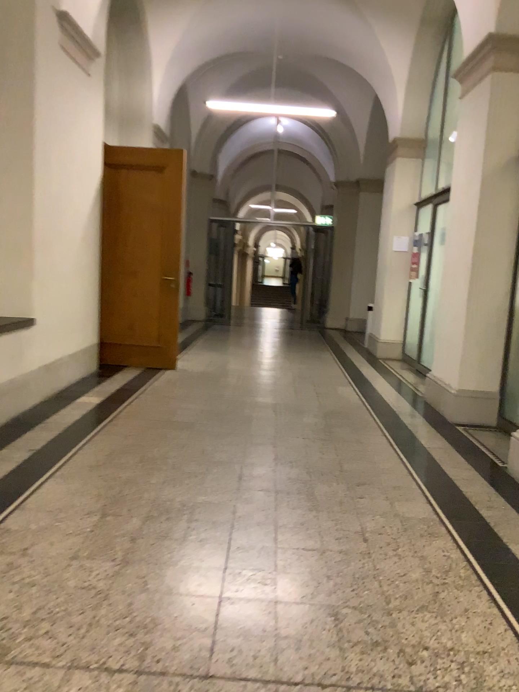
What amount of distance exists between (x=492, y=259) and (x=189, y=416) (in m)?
2.73

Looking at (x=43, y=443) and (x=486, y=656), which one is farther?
(x=43, y=443)

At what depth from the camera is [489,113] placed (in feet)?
15.1

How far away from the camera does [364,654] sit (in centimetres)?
178

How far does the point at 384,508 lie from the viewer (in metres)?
2.89

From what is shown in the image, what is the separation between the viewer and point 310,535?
256 centimetres

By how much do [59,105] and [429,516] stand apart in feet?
13.0

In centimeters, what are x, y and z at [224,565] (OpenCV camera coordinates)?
(-13, 89, 226)

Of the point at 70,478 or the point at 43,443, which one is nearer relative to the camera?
the point at 70,478

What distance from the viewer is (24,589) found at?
2.01m

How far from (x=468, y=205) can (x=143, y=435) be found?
10.5 feet

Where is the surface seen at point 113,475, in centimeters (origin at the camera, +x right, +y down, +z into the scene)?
(-78, 74, 308)

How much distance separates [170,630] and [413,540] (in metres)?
1.21

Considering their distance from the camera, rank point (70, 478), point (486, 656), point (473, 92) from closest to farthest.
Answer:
point (486, 656)
point (70, 478)
point (473, 92)

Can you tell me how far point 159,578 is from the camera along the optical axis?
2.12 m

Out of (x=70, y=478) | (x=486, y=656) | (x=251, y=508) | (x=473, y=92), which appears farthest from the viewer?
(x=473, y=92)

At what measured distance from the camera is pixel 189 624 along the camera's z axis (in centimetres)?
188

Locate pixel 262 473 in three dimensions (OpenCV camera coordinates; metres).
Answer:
(0.02, 0.77, 3.27)

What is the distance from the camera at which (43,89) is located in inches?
167

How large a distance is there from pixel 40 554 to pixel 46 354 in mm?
2530

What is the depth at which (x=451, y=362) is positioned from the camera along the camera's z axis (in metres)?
4.83

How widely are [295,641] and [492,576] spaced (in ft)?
3.08
